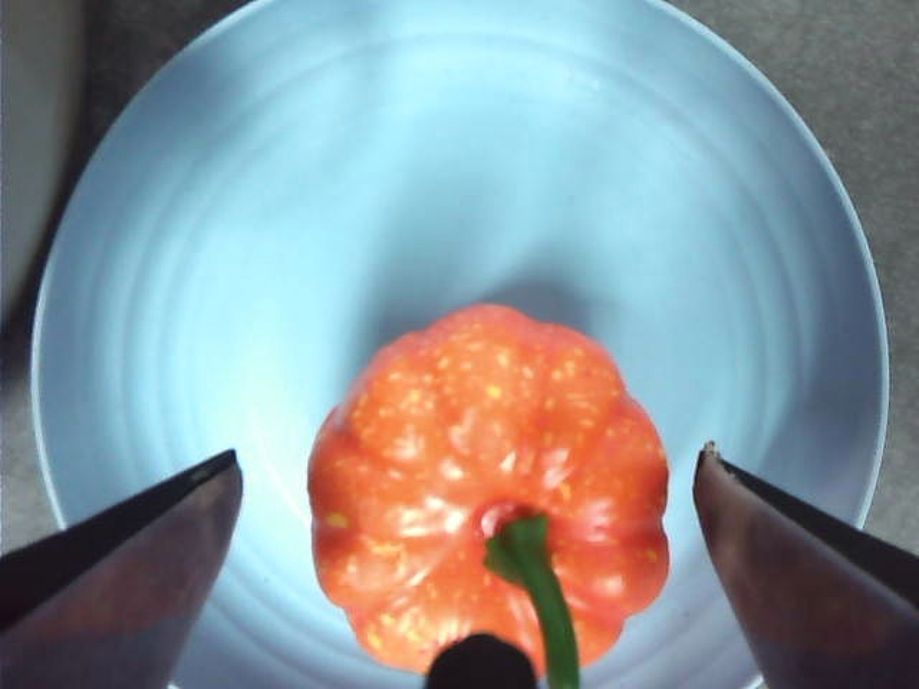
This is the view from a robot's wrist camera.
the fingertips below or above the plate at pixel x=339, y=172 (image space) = below
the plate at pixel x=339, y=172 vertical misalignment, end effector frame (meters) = 0.052 up
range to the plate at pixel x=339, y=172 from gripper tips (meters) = 0.090
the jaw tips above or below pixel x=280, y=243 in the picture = below
